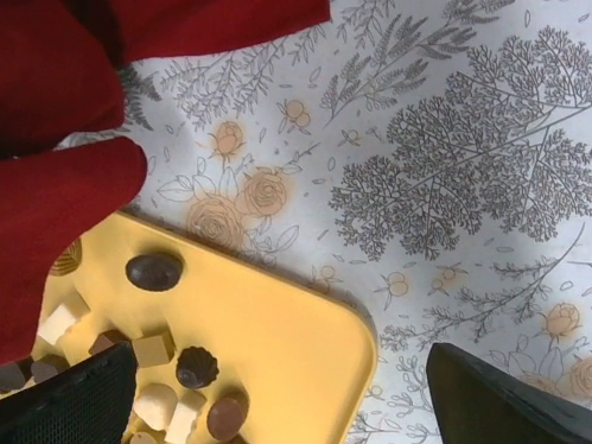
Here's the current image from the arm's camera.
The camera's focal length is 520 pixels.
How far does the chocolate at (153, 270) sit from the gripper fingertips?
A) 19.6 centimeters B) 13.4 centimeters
A) 19.6 centimeters
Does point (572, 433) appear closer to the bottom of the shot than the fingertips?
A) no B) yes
B) yes
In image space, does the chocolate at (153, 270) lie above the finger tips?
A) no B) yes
B) yes
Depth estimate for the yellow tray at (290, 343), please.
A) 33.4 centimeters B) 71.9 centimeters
A) 33.4 centimeters
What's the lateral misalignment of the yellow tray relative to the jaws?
0.3 centimeters to the right.
